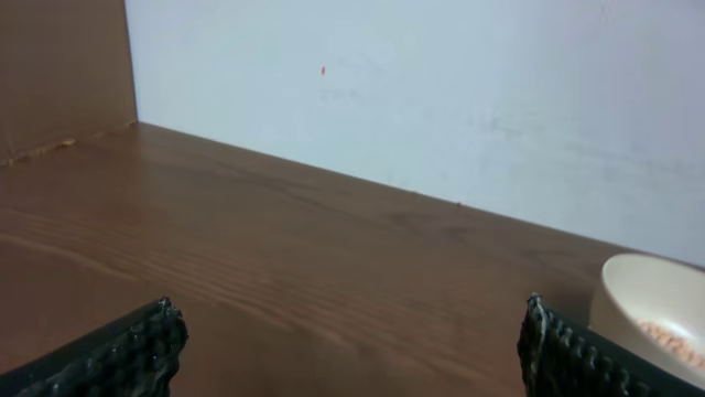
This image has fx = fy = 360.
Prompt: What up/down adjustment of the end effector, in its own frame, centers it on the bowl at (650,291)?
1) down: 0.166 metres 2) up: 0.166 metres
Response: 1

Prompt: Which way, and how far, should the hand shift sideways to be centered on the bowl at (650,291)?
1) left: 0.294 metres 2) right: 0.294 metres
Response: 2

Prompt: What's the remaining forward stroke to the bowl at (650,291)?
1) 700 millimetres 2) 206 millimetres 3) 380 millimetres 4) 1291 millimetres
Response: 2

